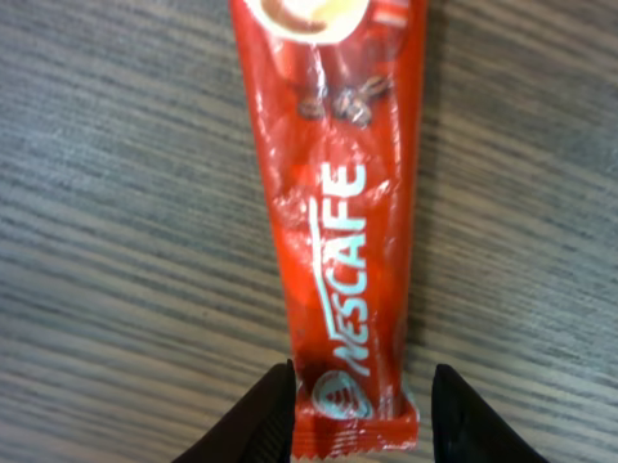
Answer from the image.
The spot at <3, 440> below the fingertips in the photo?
yes
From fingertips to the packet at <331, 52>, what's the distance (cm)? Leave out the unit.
7.0
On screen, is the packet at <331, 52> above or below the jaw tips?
above
